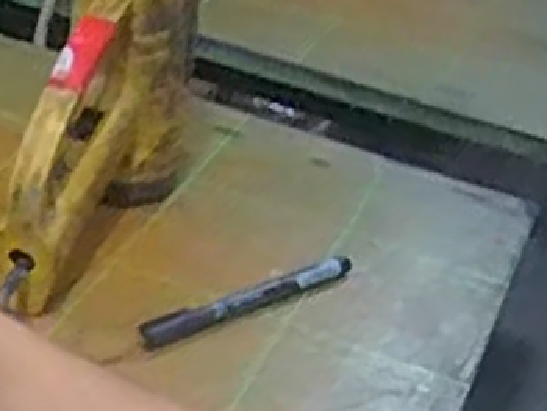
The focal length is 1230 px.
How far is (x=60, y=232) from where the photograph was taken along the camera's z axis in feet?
1.980

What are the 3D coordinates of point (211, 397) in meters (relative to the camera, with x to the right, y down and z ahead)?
(-0.030, 0.094, 0.605)

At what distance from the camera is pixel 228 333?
0.634m

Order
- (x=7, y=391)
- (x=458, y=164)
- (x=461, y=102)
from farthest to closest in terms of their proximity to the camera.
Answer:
(x=461, y=102), (x=458, y=164), (x=7, y=391)

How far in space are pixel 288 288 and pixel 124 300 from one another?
92 millimetres

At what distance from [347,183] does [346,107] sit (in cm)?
20.0

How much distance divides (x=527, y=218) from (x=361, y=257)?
0.121 m

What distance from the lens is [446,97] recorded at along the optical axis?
52.37 inches

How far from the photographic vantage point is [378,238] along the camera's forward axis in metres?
0.728

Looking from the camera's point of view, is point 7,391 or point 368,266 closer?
point 7,391

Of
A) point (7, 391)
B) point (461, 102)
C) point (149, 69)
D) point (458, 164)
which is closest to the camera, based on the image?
point (7, 391)

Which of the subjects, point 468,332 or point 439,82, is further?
point 439,82

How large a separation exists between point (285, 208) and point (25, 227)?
0.654 ft

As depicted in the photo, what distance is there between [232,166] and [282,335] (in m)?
0.172

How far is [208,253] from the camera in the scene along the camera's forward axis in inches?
27.36

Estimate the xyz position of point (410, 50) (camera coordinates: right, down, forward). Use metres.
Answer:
(0.144, -0.163, 1.299)

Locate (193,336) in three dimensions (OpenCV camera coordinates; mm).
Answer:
(-41, 67, 628)

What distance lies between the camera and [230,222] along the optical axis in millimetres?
731

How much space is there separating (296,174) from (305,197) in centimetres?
3.0

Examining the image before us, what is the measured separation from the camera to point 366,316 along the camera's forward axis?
0.672m

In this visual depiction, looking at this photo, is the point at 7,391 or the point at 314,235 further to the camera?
the point at 314,235

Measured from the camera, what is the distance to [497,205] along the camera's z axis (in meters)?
0.775

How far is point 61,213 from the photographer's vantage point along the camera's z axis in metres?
0.609
